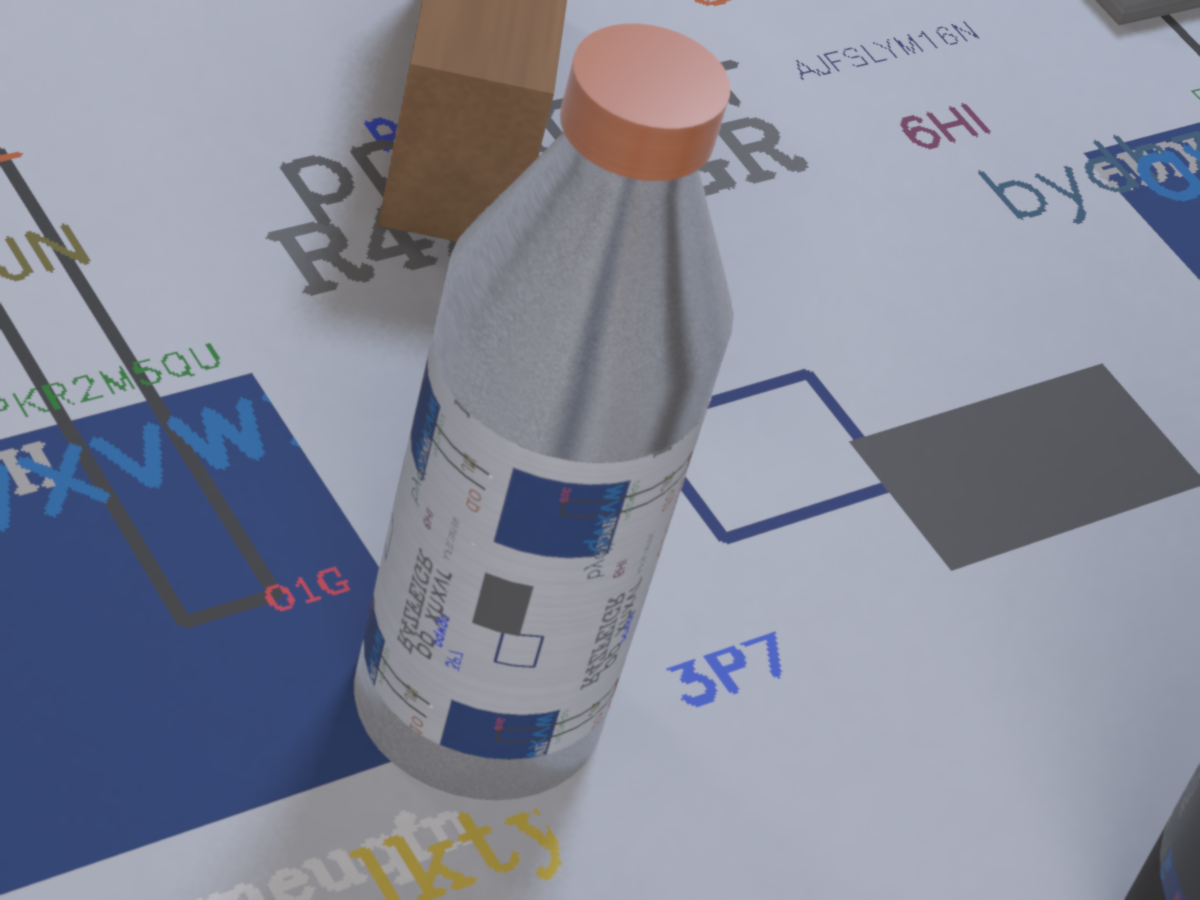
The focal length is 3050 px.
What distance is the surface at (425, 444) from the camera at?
Its depth is about 622 millimeters.
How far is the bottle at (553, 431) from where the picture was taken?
Around 594 millimeters.
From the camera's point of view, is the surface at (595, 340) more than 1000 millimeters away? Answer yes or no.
No.
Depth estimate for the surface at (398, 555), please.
That's 647 millimeters.
